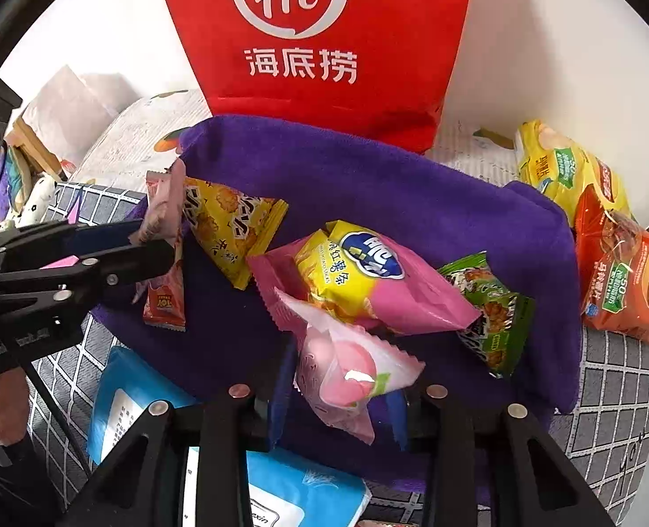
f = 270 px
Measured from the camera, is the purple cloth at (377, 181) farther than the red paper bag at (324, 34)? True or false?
true
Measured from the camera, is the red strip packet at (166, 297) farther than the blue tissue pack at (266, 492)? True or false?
true
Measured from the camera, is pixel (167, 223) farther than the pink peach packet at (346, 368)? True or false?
true
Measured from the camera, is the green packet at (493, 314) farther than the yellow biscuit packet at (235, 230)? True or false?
false
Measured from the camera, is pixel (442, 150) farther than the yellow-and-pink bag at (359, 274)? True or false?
true
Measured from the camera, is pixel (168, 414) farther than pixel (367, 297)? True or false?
false
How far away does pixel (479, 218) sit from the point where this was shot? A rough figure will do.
18 cm
